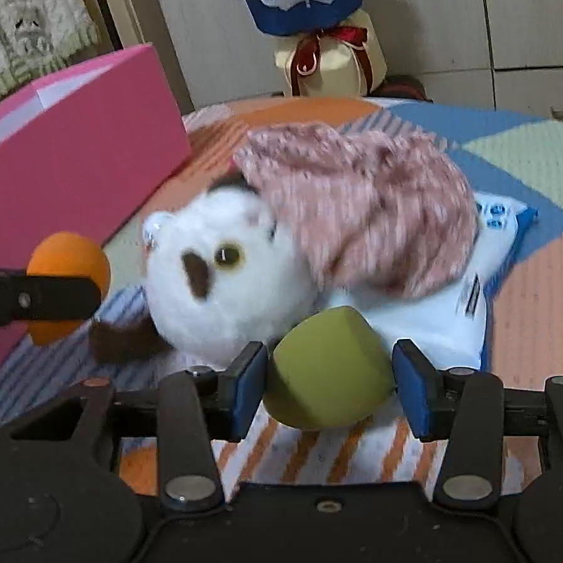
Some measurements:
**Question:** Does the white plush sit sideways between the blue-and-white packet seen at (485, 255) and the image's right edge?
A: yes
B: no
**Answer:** B

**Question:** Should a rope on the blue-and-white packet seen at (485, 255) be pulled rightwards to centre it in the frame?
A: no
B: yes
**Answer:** A

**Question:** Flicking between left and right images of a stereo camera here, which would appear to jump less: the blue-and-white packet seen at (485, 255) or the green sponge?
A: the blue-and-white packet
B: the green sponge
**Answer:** A

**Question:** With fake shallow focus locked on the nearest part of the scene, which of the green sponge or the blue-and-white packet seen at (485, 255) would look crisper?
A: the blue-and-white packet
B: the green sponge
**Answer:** B

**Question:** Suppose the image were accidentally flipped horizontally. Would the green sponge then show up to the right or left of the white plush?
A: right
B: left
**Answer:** B

